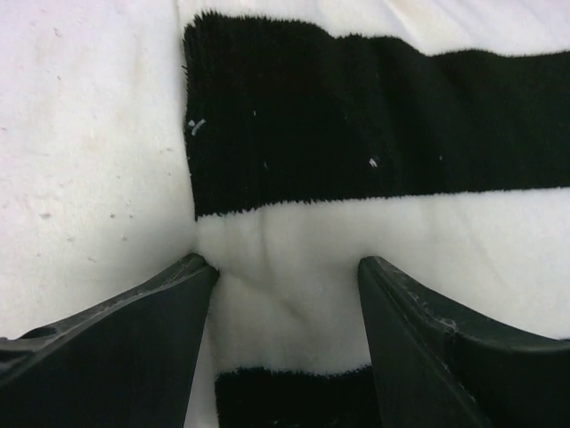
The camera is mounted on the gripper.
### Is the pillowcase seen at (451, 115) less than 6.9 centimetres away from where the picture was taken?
no

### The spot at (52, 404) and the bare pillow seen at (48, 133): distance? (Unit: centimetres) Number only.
10.1

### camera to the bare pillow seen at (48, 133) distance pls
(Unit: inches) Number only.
5.0

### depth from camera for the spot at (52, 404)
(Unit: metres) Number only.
0.056

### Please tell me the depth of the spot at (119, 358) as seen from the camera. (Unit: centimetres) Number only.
7.1

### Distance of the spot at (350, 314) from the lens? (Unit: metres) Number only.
0.139

